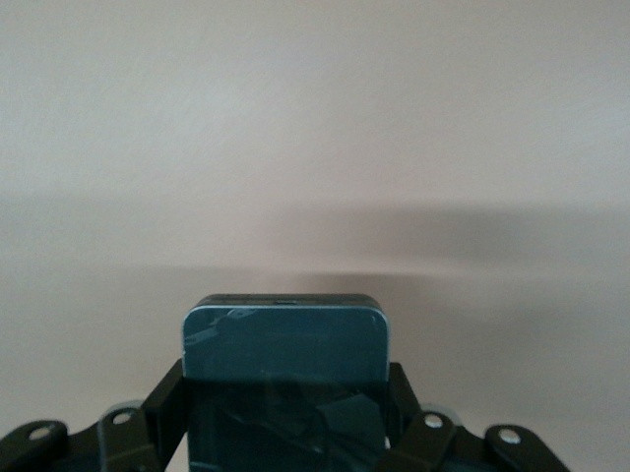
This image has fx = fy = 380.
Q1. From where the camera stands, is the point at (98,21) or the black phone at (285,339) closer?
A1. the black phone at (285,339)

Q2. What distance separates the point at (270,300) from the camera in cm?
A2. about 14.3 cm

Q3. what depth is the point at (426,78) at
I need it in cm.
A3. about 20.5 cm

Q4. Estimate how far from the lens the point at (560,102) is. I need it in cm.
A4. about 20.2 cm

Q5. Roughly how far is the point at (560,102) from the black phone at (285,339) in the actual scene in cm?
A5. about 19.0 cm

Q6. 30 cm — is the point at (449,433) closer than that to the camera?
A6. yep

